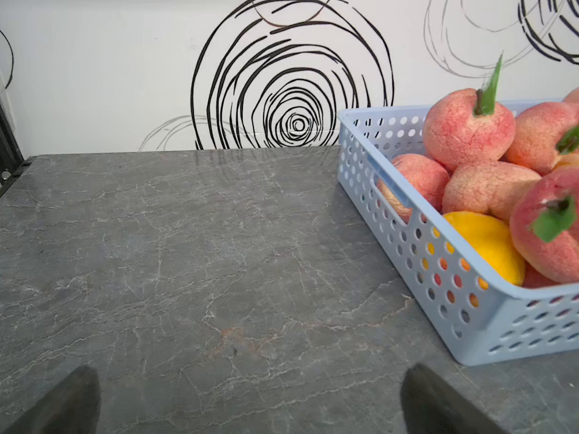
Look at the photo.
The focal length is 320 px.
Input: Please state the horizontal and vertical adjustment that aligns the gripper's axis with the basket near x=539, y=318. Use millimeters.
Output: 176 millimeters to the right / 63 millimeters down.
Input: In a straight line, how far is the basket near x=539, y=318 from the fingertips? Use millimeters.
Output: Around 204 millimeters.
